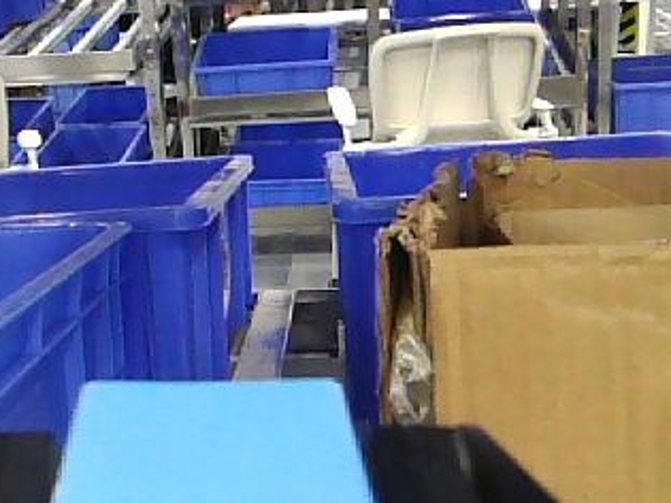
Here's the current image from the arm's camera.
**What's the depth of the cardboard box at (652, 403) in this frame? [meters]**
roughly 0.338 meters

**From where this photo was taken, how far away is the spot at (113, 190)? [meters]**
roughly 1.098 meters

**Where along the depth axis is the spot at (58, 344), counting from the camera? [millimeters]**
roughly 467 millimeters

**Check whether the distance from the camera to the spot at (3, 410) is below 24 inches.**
yes

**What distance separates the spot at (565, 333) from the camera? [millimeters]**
roughly 337 millimeters

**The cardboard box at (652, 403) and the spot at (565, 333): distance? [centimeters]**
roughly 3.3 centimeters

